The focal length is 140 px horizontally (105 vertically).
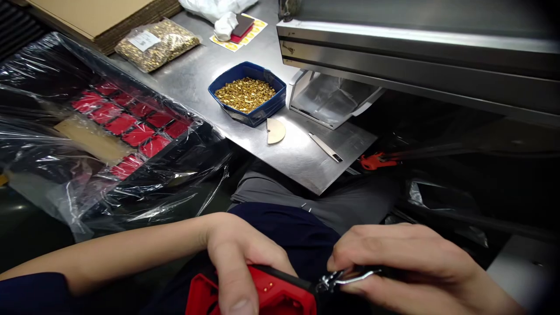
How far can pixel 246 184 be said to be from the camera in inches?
16.76

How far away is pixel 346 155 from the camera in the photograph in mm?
392

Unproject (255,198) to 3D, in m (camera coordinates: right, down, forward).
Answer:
(-0.063, 0.154, 0.382)

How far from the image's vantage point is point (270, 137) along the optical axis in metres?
0.389

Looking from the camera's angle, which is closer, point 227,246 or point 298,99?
point 227,246

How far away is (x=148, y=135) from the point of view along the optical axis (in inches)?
17.42

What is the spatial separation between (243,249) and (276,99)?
1.272ft

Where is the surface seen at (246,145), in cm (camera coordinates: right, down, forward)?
(-9.3, -4.7, 40.2)

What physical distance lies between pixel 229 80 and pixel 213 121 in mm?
153

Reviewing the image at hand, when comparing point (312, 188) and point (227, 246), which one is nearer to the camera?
point (227, 246)

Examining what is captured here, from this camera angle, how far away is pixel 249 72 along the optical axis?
37.9 cm

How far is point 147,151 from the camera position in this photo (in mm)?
419

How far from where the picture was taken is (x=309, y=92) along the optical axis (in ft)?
1.303

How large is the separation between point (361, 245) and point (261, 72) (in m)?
0.478

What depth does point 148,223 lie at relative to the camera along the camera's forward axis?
34.9 centimetres

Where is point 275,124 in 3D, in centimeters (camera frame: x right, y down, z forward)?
(-0.5, -12.6, 39.6)

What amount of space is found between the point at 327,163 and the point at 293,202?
0.176m

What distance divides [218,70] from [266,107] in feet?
0.888

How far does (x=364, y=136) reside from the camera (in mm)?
405

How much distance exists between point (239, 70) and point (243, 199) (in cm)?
46.9
